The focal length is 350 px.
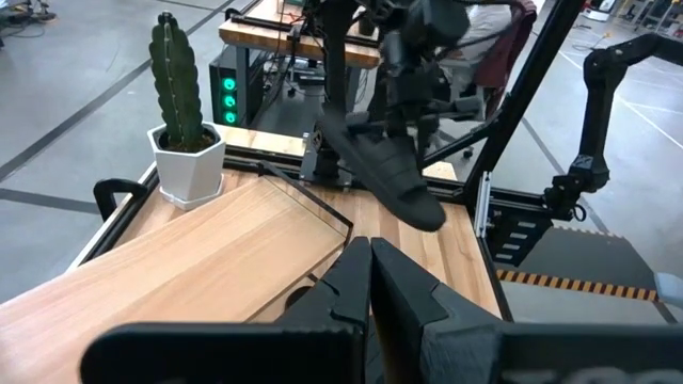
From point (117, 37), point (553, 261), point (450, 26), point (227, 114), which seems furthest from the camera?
point (117, 37)

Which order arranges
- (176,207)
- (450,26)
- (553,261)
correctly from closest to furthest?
1. (450,26)
2. (176,207)
3. (553,261)

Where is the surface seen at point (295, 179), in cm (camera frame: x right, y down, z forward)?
(-12.0, -3.8, 85.7)

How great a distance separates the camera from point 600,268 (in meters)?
2.016

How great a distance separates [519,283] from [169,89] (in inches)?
76.41

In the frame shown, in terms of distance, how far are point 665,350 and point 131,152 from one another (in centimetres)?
256.5

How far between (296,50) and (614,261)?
2.223 meters

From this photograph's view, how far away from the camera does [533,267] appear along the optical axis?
192.1 cm

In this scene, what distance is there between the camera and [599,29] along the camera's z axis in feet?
17.551

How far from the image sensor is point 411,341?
0.065 metres

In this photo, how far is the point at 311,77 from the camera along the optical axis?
9.343 feet

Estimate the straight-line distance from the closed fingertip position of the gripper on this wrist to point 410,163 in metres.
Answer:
0.386

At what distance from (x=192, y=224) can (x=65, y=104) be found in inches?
107.33

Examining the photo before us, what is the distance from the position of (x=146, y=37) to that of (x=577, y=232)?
14.087 ft

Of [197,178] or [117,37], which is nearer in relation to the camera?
[197,178]

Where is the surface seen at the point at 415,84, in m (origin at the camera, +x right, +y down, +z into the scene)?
(0.098, -0.150, 0.470)

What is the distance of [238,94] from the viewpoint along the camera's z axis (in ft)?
6.946

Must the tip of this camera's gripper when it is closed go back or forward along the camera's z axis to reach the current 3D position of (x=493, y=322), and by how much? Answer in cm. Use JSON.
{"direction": "back", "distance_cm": 5.1}

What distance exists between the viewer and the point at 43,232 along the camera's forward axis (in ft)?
5.351

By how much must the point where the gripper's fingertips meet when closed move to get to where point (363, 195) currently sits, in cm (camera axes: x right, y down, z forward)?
(3.9, -1.7, 75.0)

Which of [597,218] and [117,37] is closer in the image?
[597,218]

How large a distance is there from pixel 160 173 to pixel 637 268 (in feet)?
8.552

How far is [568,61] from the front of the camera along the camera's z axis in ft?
17.080

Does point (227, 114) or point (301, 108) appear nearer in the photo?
point (227, 114)

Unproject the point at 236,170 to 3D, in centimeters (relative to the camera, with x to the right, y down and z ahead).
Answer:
(-26.1, -6.1, 84.2)

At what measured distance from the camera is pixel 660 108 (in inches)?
183.22

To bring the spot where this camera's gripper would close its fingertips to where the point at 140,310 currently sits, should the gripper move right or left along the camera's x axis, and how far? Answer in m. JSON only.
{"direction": "left", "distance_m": 0.245}
